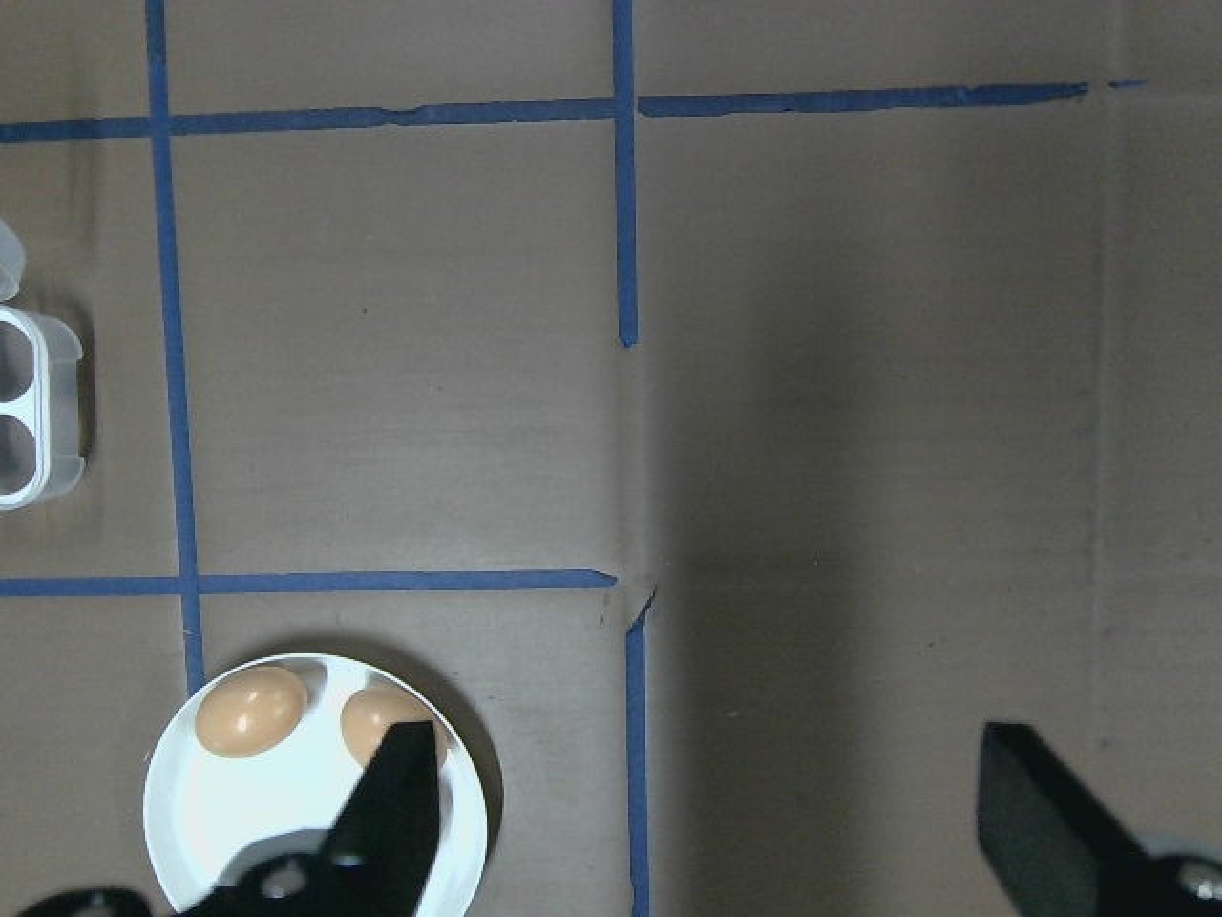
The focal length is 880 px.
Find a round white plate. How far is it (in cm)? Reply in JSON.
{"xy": [210, 803], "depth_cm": 47.4}
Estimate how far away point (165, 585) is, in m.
0.471
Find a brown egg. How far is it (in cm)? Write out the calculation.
Location: (249, 715)
Endpoints: (232, 674), (269, 748)
Size in pixels = √((269 - 232)² + (748 - 674)²) = 83 px
Real size ≈ 4.1 cm
Depth = focal length · real size / size in pixels = 880 · 4.1 / 83 = 43.5 cm
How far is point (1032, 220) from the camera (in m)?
0.431
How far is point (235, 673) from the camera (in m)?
0.453
